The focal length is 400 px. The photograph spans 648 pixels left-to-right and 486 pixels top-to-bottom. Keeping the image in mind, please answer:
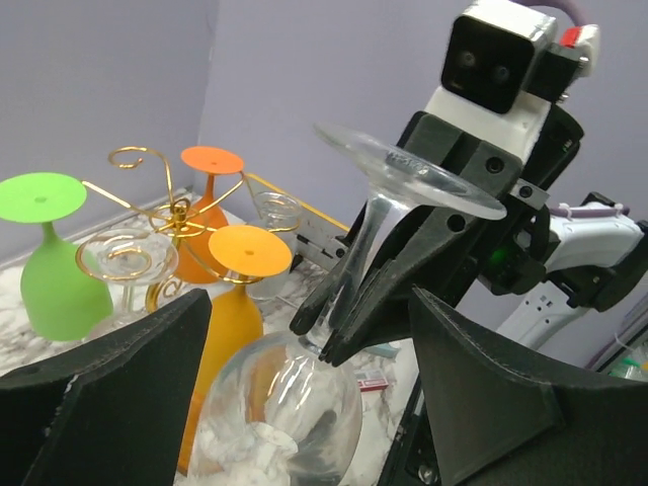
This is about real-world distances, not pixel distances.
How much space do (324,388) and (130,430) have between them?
0.082 meters

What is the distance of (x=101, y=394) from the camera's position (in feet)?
0.252

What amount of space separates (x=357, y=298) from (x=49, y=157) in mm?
737

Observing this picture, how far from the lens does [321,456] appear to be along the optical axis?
0.516ft

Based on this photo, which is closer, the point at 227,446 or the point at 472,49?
the point at 227,446

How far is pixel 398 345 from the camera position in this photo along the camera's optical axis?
0.796m

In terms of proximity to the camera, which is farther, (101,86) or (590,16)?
(101,86)

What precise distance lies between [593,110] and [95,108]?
85.4 cm

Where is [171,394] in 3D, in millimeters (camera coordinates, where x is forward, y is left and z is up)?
(111, 44, -41)

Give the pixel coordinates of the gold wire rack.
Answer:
(180, 213)

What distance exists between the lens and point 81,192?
0.371 metres

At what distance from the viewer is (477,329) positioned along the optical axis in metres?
0.102

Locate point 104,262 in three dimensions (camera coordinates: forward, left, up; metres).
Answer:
(0.305, 0.172, -0.011)

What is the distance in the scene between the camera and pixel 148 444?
0.096 meters

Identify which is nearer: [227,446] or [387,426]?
[227,446]

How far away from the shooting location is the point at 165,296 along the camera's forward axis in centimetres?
45.4

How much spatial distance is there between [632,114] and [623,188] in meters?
0.121

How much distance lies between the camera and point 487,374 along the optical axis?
3.03 inches
